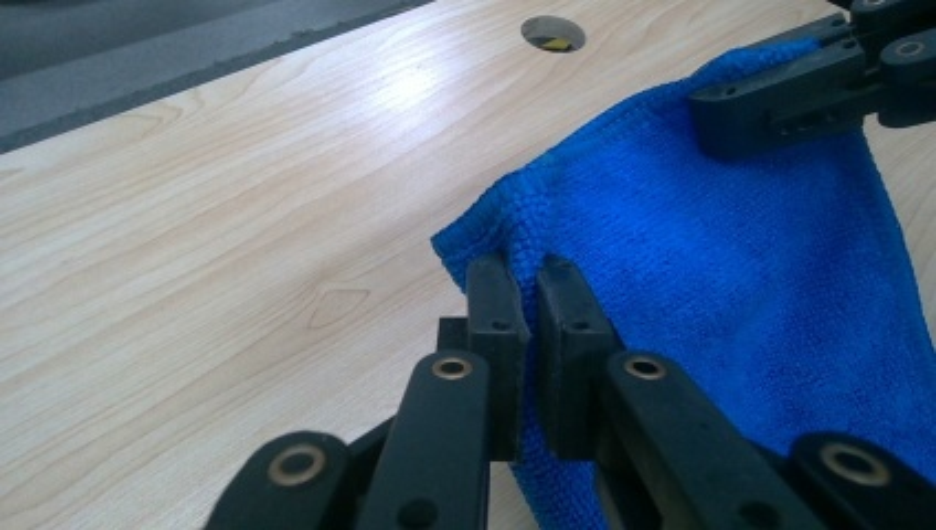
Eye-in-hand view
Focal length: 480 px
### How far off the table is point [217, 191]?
approximately 0 mm

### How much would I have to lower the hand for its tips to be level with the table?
approximately 98 mm

